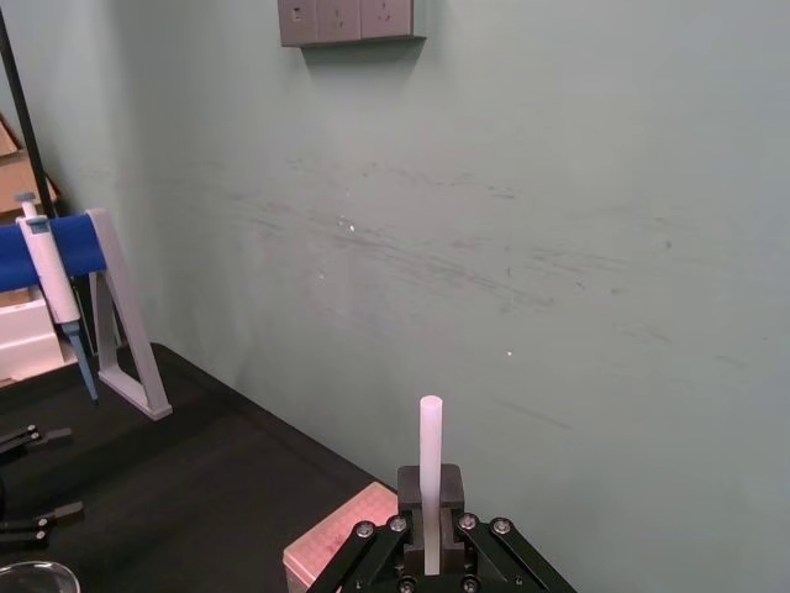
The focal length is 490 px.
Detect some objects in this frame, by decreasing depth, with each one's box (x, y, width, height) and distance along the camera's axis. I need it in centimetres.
cardboard box: [0, 288, 31, 20], 153.5 cm
cardboard box: [0, 114, 21, 42], 148.6 cm
cardboard box: [0, 151, 57, 73], 147.8 cm
pipette: [16, 193, 82, 210], 52.9 cm
pink box: [283, 483, 114, 110], 40.6 cm

